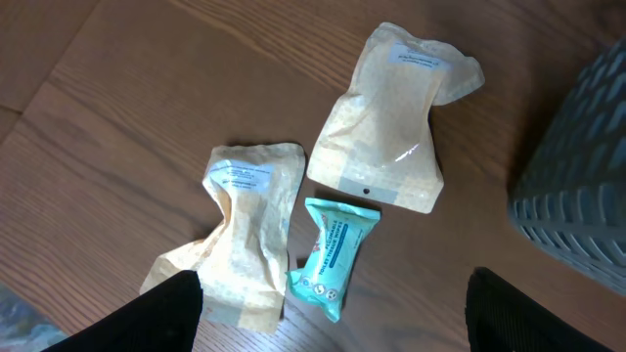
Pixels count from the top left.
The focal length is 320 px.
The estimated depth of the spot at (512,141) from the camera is 14.9 inches.
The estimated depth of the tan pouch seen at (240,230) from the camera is 13.8 inches.
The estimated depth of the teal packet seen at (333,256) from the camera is 13.4 inches.
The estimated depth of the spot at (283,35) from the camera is 16.8 inches.
